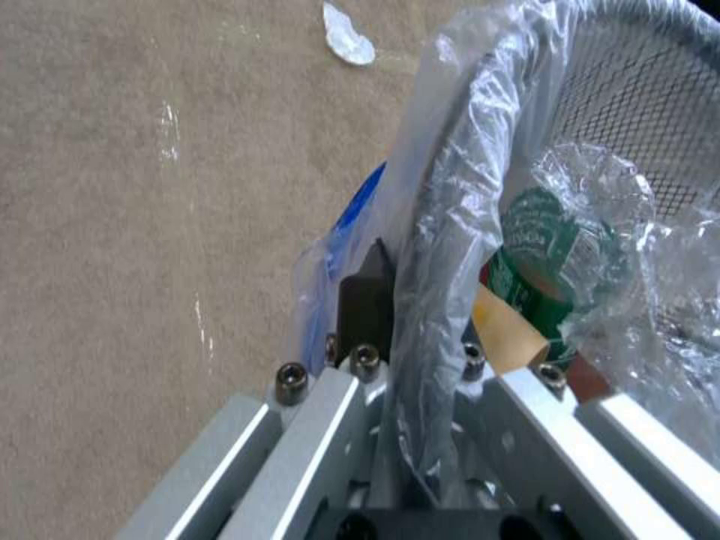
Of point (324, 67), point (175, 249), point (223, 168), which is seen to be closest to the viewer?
point (175, 249)

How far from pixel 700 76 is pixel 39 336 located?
0.529 meters

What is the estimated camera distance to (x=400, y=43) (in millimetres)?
799

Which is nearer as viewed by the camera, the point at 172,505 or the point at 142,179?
the point at 172,505

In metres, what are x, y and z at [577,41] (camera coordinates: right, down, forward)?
(0.076, -0.060, 0.129)

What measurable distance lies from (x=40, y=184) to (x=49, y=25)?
16.9cm

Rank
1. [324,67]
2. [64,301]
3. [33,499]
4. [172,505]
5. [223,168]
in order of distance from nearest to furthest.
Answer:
[172,505] < [33,499] < [64,301] < [223,168] < [324,67]

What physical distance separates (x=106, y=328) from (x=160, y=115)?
227 millimetres

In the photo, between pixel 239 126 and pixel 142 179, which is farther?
pixel 239 126

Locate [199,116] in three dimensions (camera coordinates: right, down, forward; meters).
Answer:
(-0.233, -0.164, 0.526)

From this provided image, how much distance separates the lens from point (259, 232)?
0.527 metres

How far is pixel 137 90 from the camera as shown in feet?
1.616

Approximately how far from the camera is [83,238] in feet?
1.370

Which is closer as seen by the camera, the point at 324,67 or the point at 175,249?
the point at 175,249

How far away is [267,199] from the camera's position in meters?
0.547

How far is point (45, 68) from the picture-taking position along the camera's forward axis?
0.443 meters

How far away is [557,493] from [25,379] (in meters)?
0.477

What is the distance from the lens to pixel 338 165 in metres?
0.631

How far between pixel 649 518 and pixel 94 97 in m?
0.591

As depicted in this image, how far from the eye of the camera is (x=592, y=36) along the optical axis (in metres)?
0.128

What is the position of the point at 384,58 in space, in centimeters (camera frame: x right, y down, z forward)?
(4.6, -32.7, 76.2)

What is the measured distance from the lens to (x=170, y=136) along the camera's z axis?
49.9 centimetres

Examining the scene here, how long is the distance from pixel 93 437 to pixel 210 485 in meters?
0.412
